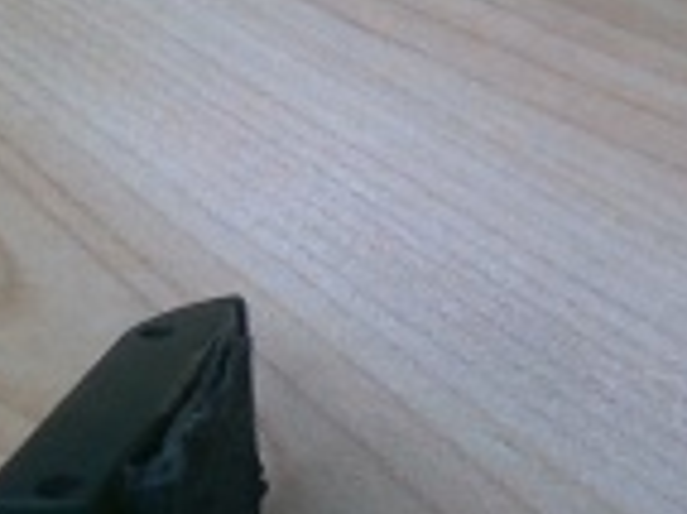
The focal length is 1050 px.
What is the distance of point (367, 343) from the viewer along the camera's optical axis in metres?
0.118

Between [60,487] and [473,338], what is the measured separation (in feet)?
0.195

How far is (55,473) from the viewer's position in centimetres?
6.7

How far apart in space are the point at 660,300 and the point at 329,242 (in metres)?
0.039

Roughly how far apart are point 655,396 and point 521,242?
0.025m

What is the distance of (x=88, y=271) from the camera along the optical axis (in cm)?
12.8

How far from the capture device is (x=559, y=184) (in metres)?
0.126

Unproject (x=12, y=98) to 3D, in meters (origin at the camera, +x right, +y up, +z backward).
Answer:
(-0.042, 0.021, -0.144)

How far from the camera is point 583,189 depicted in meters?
0.125

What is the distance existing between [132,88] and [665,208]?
0.070m

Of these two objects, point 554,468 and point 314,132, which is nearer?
point 554,468

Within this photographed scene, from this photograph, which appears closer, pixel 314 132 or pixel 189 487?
pixel 189 487

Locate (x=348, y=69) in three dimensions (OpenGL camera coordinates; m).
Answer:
(0.001, 0.025, -0.140)

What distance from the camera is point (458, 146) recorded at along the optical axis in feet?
0.429

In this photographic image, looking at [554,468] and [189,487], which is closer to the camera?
[189,487]

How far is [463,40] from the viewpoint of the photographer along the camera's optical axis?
0.140 metres

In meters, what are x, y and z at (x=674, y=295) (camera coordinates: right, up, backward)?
(0.038, -0.004, -0.116)

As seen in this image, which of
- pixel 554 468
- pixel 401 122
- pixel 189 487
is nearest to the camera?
pixel 189 487

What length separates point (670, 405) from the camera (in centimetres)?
10.9

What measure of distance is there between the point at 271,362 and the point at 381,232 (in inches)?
0.81

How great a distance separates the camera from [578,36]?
0.453 ft

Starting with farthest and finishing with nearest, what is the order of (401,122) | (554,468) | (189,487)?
(401,122)
(554,468)
(189,487)
